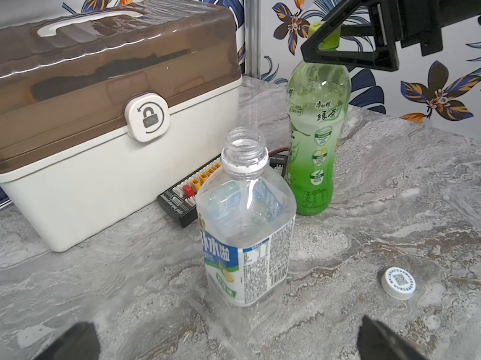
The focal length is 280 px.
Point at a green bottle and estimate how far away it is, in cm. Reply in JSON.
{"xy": [320, 81], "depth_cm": 28.6}
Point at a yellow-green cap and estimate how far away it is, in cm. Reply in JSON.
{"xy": [332, 41], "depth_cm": 27.5}
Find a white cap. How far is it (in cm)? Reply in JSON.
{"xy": [399, 281], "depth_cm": 30.1}
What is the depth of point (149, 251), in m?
0.356
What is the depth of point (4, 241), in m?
0.377
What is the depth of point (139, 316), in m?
0.296
